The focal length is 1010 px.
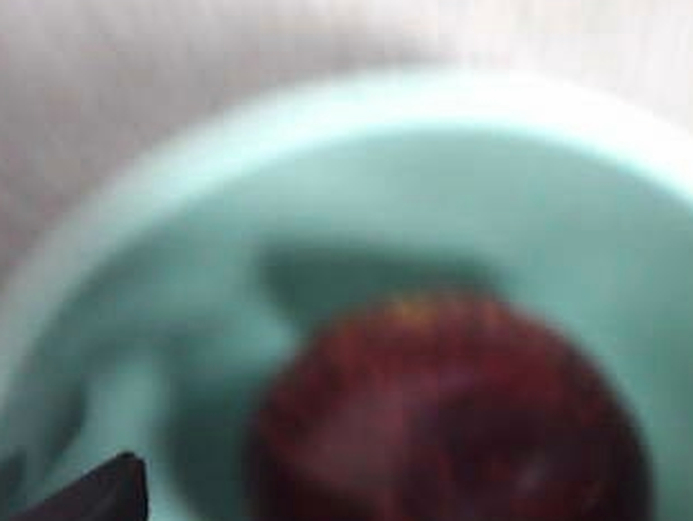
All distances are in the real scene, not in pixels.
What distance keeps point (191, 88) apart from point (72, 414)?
6.0cm

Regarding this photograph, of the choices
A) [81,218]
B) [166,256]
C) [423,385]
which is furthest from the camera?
[81,218]

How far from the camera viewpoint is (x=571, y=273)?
0.156 metres

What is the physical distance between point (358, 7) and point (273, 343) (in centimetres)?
6.2

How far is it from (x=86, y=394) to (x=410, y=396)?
0.189 ft

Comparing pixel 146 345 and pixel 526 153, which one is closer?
pixel 526 153

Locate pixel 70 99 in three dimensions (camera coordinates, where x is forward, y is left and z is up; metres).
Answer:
(0.182, 0.048, 0.028)

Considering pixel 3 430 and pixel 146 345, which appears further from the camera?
pixel 146 345

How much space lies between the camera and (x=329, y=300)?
173 mm

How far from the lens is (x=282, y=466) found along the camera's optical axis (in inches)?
5.22

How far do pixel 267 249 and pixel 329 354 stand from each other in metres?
0.028

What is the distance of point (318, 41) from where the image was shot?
0.598 ft

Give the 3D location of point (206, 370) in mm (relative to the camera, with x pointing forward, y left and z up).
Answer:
(176, 23, -19)

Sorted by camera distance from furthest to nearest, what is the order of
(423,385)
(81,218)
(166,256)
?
(81,218)
(166,256)
(423,385)

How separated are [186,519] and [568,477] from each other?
79 millimetres

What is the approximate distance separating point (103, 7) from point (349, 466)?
0.099 meters

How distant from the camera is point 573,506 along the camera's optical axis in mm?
125

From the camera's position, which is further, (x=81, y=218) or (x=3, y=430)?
(x=81, y=218)

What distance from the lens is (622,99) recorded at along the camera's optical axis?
182 mm

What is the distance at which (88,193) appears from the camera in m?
0.182

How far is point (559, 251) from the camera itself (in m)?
0.152

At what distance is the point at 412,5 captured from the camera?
0.599 feet

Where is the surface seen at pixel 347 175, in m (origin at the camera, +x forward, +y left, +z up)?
(0.144, 0.000, 0.012)
